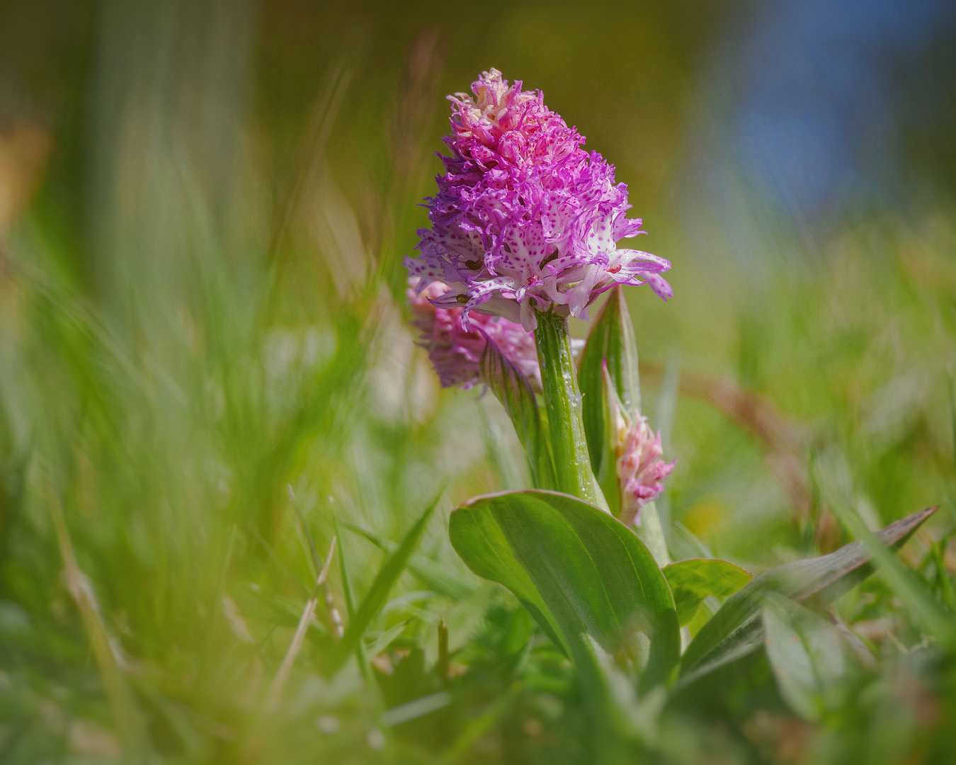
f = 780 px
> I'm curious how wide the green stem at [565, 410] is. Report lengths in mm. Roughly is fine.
6
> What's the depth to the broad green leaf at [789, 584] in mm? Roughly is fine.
131
